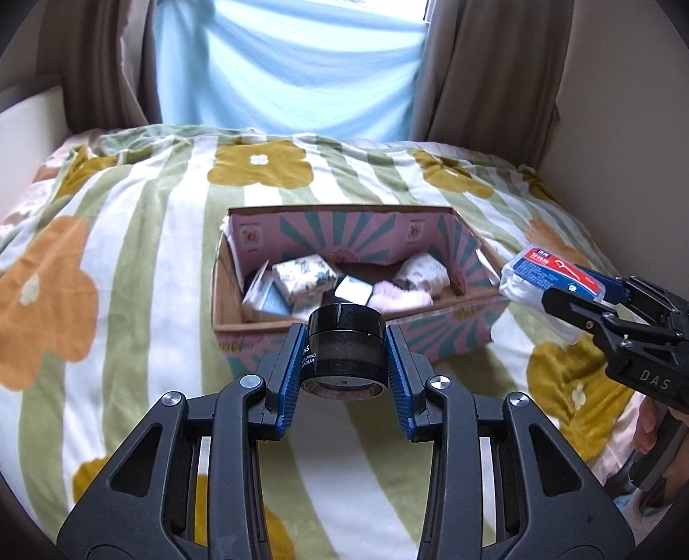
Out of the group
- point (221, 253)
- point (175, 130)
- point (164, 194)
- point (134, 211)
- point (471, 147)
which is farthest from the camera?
point (471, 147)

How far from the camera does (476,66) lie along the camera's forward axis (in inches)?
27.85

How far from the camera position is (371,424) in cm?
25.0

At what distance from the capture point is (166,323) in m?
0.264

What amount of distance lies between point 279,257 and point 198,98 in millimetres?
901

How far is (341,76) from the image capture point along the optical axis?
0.840 meters

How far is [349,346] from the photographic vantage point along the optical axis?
9.8cm

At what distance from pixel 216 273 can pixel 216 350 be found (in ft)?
0.323

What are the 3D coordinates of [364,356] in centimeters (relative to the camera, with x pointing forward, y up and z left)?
(9.7, -2.8, -0.7)

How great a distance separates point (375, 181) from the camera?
637mm

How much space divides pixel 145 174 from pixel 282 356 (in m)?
0.534

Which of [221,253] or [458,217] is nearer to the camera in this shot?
[221,253]

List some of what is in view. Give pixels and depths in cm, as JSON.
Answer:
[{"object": "open cardboard box", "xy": [450, 328], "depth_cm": 26.0}, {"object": "black round jar", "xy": [345, 341], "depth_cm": 9.9}, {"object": "pale blue packet", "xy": [270, 299], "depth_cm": 29.3}, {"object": "white patterned carton", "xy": [304, 276], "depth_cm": 29.7}]

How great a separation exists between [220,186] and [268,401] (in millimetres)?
500

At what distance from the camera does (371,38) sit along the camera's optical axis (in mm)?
731

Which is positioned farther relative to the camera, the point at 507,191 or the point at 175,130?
the point at 507,191

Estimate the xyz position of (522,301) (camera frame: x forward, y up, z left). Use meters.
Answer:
(0.150, -0.016, -0.118)

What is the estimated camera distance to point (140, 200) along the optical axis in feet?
1.134
